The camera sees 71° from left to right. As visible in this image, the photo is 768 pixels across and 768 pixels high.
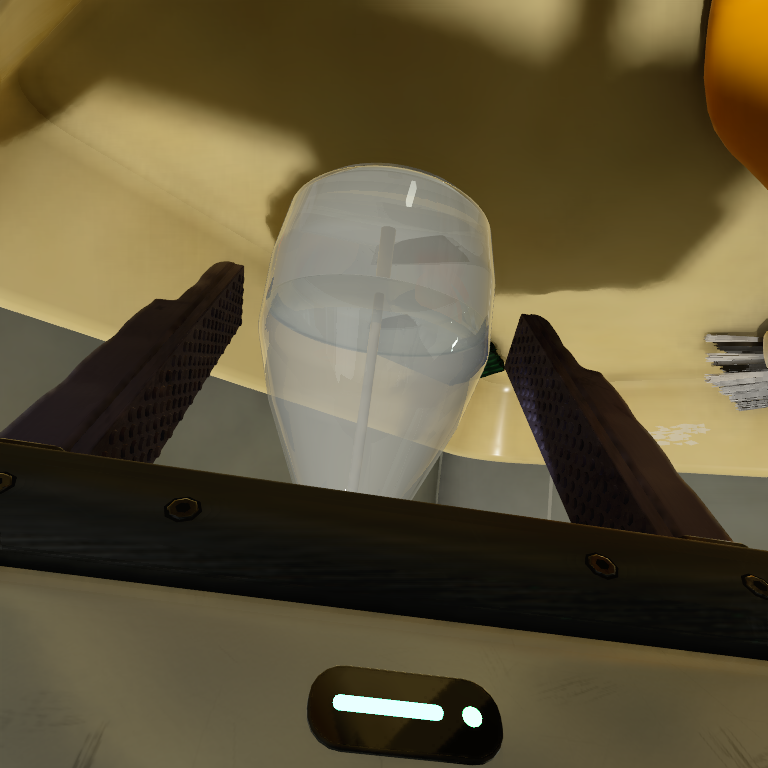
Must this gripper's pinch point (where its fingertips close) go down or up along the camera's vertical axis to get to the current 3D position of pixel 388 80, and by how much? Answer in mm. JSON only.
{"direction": "up", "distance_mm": 59}

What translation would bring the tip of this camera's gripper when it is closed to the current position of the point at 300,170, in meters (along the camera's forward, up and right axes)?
(-0.013, 0.052, -0.029)

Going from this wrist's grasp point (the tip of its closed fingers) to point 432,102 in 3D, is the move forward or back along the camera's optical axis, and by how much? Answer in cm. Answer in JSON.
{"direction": "back", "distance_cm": 5.3}

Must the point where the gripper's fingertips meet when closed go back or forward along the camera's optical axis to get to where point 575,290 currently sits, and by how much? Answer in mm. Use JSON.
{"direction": "forward", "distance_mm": 52}

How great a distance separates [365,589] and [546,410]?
4.44 inches

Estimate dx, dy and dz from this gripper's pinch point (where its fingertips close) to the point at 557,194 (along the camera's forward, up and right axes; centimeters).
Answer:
(-2.0, 4.1, 6.2)

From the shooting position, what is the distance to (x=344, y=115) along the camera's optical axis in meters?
0.163

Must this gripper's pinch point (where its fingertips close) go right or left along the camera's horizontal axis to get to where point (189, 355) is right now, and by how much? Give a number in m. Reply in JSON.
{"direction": "left", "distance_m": 0.052}

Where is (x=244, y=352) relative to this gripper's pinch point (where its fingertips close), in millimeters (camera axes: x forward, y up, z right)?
(55, -10, -67)

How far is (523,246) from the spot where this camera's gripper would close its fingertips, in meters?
0.071

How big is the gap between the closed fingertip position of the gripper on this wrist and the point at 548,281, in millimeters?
95

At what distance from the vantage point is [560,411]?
0.153 m

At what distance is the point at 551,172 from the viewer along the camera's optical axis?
17.6 cm

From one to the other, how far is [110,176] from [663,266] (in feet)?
0.732

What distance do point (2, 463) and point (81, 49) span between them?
136 mm

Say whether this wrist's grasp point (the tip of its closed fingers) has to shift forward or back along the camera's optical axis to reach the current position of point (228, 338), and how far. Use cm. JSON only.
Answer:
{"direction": "back", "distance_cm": 1.9}

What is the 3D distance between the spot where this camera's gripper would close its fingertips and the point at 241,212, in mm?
79

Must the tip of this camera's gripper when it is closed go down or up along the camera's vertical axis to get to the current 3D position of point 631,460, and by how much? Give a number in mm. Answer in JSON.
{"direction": "down", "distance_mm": 43}

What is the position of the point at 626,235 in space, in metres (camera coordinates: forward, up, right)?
(0.206, 0.057, 0.094)

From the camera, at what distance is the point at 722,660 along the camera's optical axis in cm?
6.5
